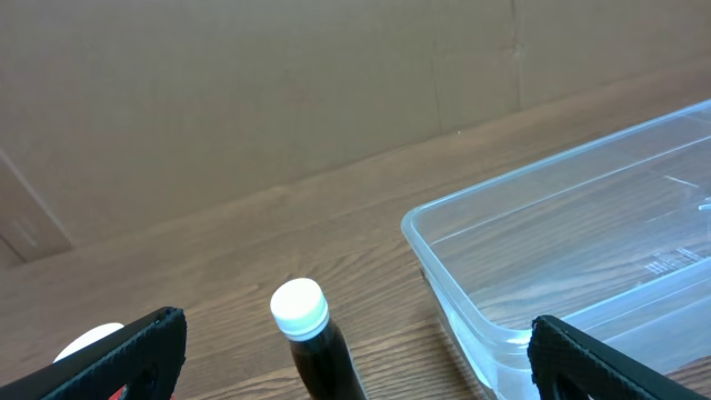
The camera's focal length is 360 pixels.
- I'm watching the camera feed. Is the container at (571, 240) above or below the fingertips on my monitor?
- above
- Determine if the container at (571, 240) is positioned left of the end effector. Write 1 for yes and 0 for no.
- 0
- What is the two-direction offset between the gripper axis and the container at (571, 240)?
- 200 mm to the right, 108 mm down
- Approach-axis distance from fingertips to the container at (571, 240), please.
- roughly 214 mm
